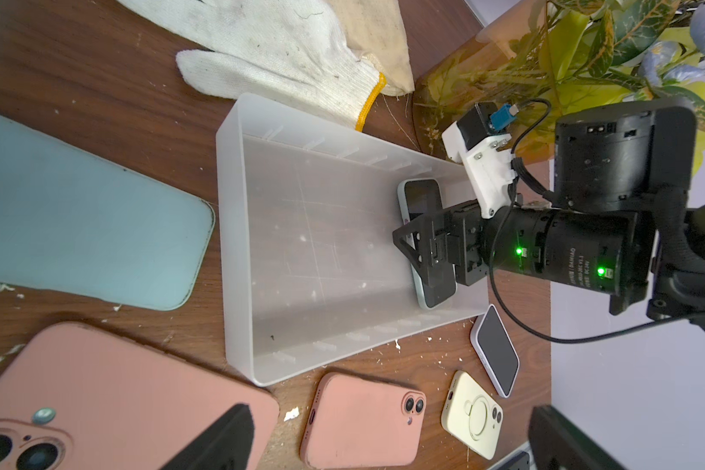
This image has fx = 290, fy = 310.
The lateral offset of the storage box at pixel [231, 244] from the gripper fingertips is 0.11 meters to the left.
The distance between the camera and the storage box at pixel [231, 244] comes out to 0.20 meters.
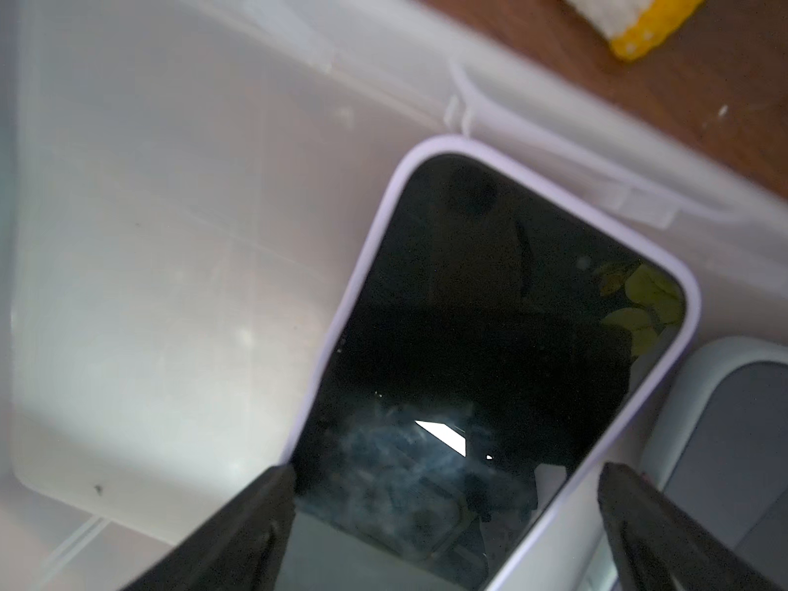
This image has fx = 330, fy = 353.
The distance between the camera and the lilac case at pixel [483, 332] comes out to 0.09 meters.
